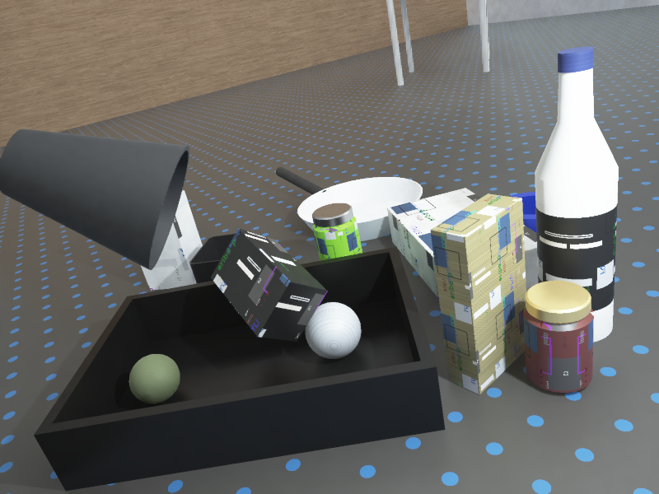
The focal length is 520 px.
Which is nearest the camera out of the surface at (419, 104) and the ball near (154, 379)? -> the ball near (154, 379)
Along the camera's optical axis, how much farther is the pan near (361, 198) than the bottle near (578, 193) (inches)? -> approximately 23.4 inches
5 inches: is the surface at (86, 170) farther than that from the camera? -> yes
